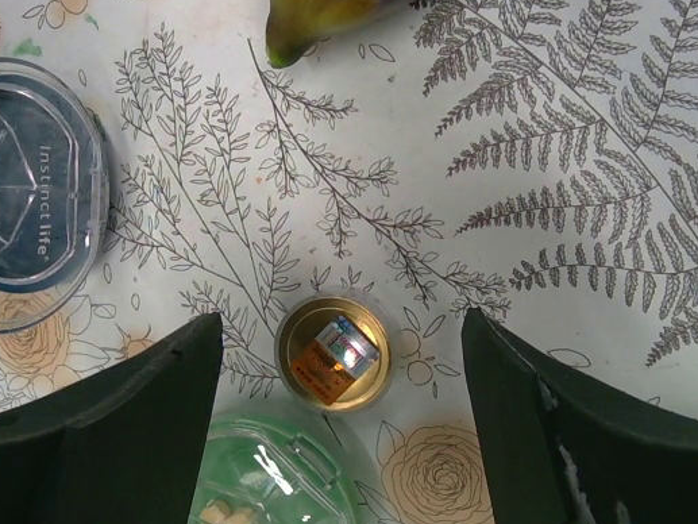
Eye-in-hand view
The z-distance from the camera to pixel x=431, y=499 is 0.176 m.
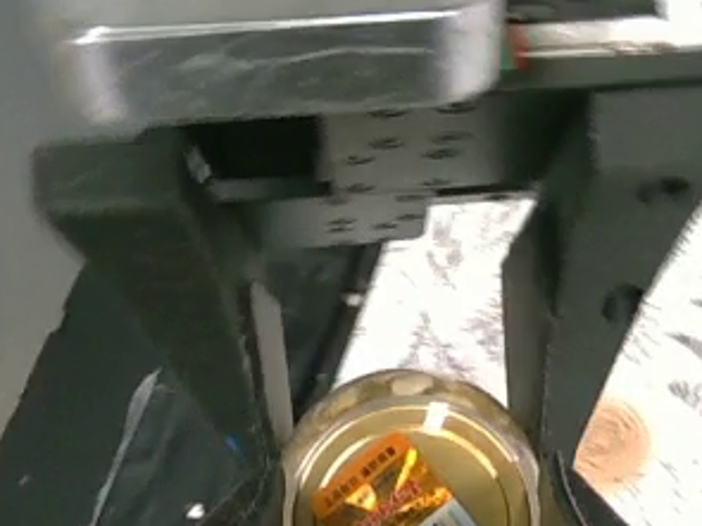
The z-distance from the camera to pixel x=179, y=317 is 0.162 m.
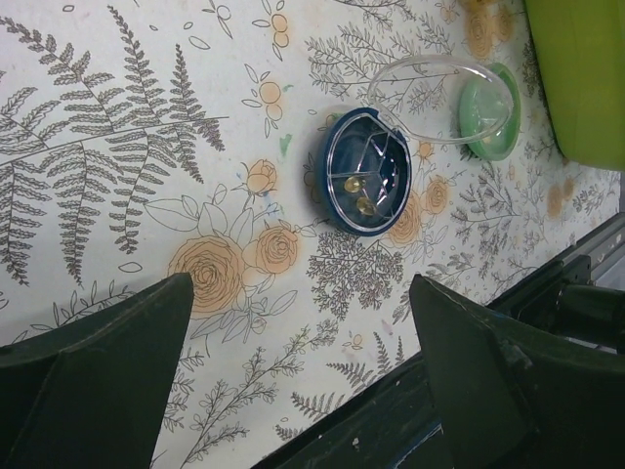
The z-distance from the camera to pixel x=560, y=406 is 0.061 m.
